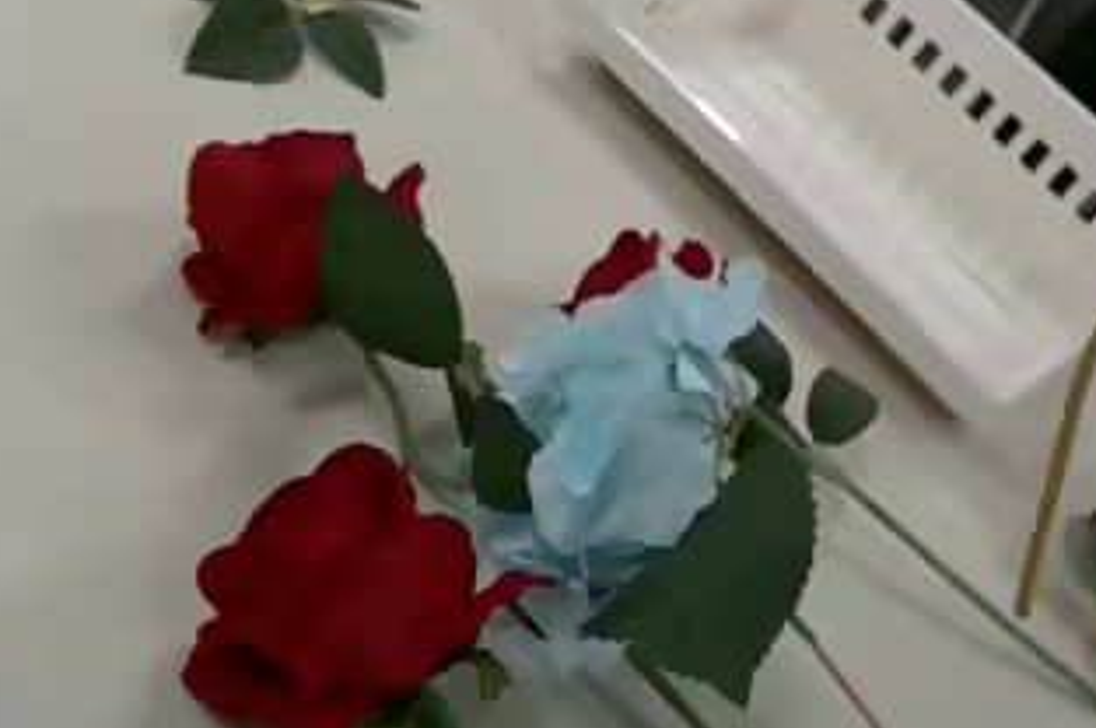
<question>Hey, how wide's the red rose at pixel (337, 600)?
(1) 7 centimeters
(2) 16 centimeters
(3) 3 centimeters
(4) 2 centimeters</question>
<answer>(1) 7 centimeters</answer>
